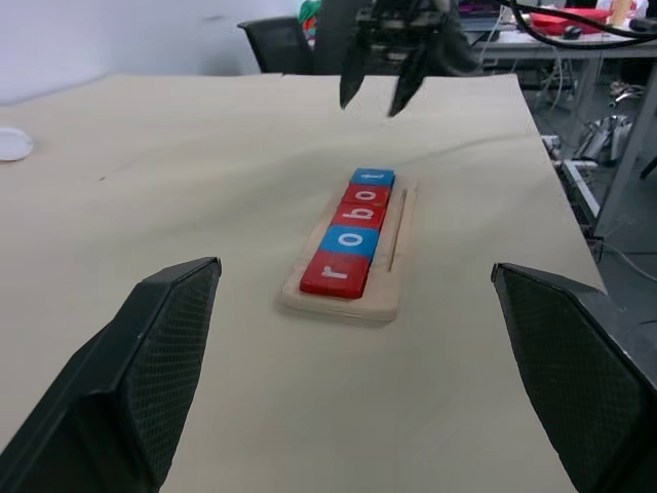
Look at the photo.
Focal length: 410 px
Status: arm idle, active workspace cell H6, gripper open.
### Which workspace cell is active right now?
Cell H6

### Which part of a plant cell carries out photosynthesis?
The chloroplast

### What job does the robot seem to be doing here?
It seems to be placing letter tiles in a wooden holder to spell a word.

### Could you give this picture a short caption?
Red and blue tiles spell out "robot" on a pale table between two dark gripper fingers.

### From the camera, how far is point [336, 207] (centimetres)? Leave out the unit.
32.3

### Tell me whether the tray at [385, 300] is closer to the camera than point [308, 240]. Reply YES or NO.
YES

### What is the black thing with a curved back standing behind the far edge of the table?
It looks like a black chair.

